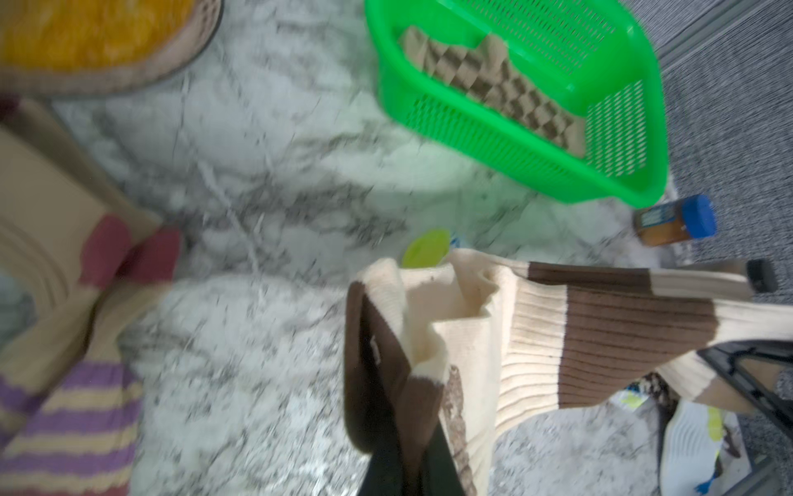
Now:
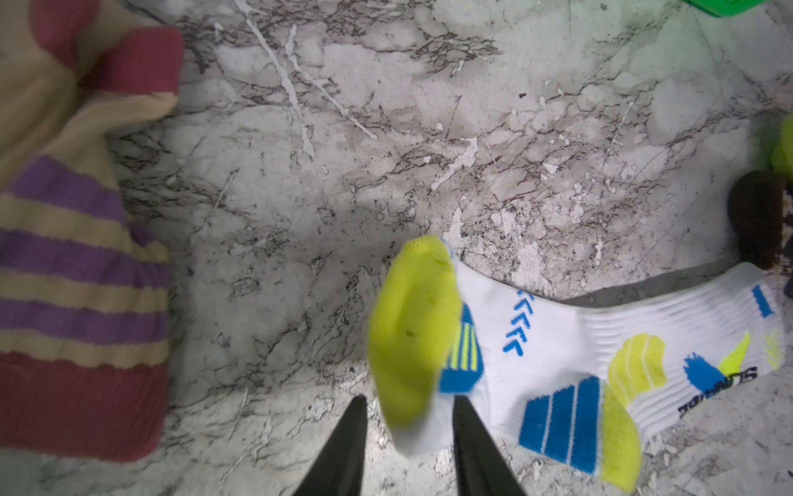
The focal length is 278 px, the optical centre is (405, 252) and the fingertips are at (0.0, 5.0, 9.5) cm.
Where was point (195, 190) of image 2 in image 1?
[172, 337]
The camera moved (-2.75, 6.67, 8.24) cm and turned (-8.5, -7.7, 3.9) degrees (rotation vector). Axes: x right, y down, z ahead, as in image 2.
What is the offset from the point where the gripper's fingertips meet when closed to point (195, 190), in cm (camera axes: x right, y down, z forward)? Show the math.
In image 1: (172, 337)
Lens distortion: small, but non-square pixels can throw off triangulation
Depth by eye ≈ 14.6 cm
Right of the camera ≈ -11.0 cm
Down from the camera ≈ -3.1 cm
From the fingertips = (right, down, depth) - fingertips = (-11.0, -3.1, 14.6) - (0.0, 5.0, 9.5) = (-11.0, -8.1, 5.1) cm
If I closed now, would that point be between the fingertips? no
